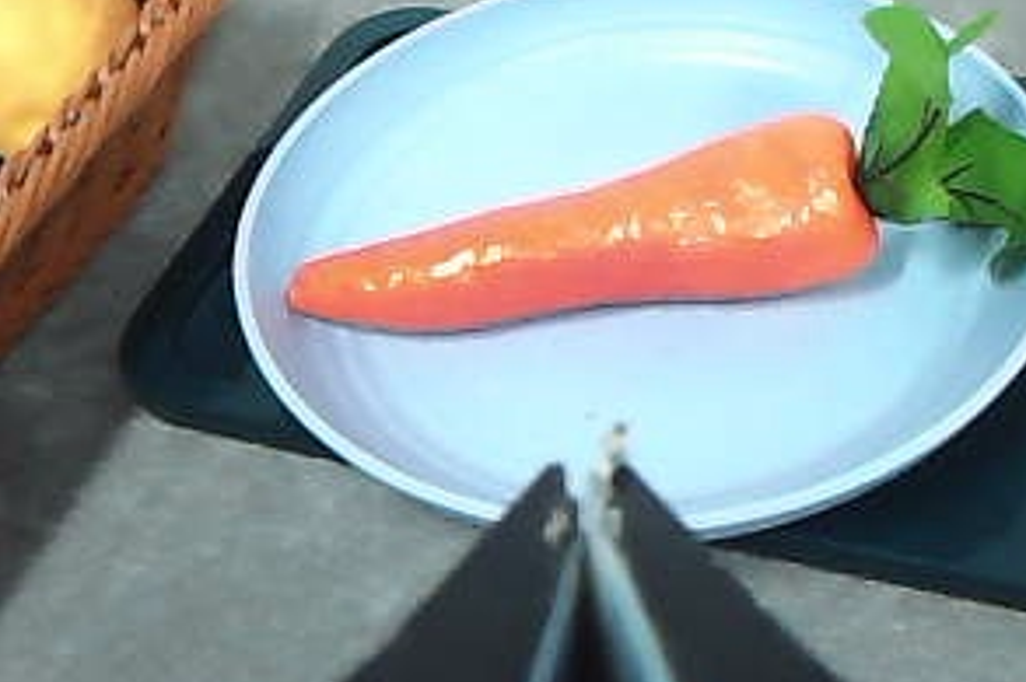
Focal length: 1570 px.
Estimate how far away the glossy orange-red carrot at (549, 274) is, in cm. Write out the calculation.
Real size ≈ 11.9 cm
Opposite edges: (363, 328), (855, 187)
Size in pixels = √((855 − 363)² + (328 − 187)²) = 512 px
Depth = focal length × real size / size in pixels = 1570 × 11.9 / 512 = 36.5 cm
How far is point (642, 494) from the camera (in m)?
0.121
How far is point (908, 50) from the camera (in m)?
0.341
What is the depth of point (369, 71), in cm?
42.0
